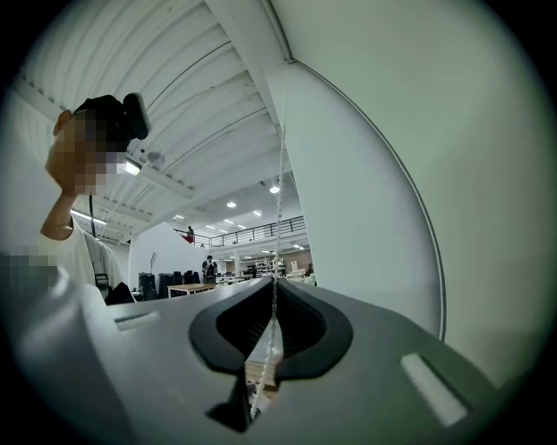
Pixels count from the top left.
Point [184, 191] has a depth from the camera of 1.94 m.
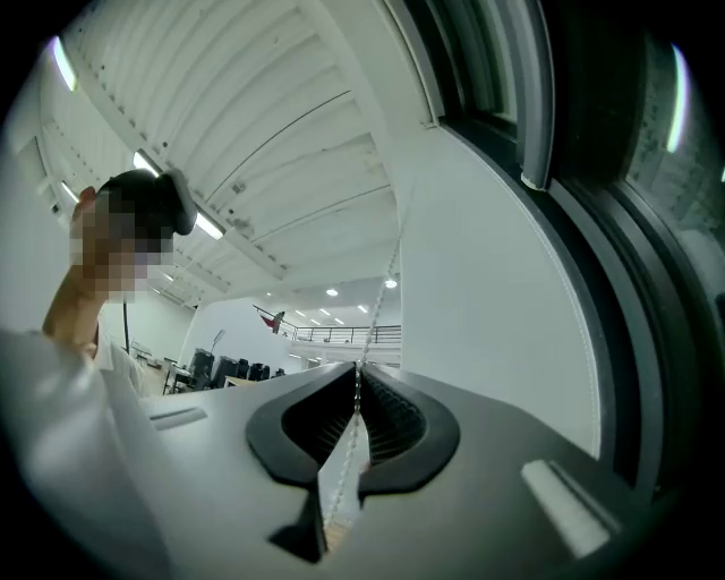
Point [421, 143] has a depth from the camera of 0.45 m.
